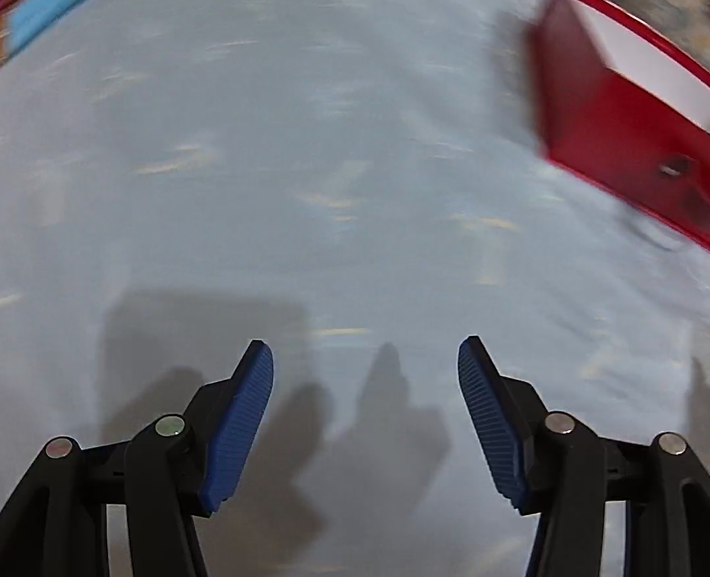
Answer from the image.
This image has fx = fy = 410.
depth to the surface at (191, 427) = 7.8 centimetres
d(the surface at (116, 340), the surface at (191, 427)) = 10.4 centimetres
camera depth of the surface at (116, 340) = 15.5 centimetres
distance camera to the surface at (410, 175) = 23.3 centimetres
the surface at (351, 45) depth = 29.0 centimetres
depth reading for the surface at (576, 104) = 24.4 centimetres
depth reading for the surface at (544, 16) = 34.3 centimetres
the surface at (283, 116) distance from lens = 23.5 centimetres
